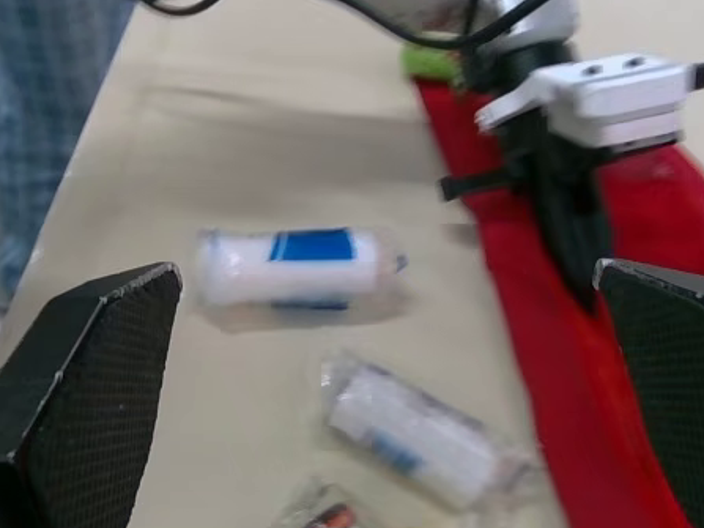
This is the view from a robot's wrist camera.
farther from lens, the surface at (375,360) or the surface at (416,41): surface at (416,41)
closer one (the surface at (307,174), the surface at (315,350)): surface at (315,350)
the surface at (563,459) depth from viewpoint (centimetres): 26
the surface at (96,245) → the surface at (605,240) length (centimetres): 25
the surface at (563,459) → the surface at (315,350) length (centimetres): 11
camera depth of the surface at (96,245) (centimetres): 29
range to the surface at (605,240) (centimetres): 31
